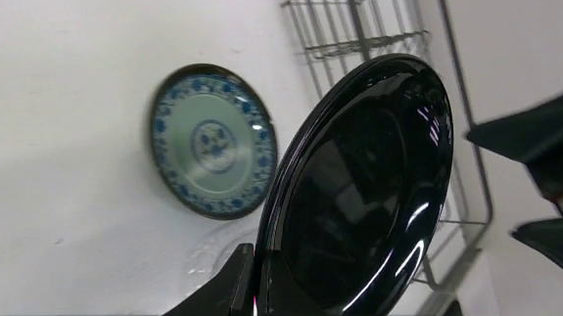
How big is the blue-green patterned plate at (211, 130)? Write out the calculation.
Real size ≈ 14.9 cm
Opposite edges: (213, 66), (213, 217)
Apparent size = 217 - 66 = 151 px
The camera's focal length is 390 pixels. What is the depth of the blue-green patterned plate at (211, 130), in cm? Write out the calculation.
Depth = focal length · real size / apparent size = 390 · 14.9 / 151 = 38.5 cm
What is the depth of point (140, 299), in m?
0.318
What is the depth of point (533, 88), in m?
0.688
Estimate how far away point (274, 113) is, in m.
0.446
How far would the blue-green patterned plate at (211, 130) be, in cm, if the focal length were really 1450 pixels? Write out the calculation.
Depth = focal length · real size / apparent size = 1450 · 14.9 / 151 = 143.1 cm
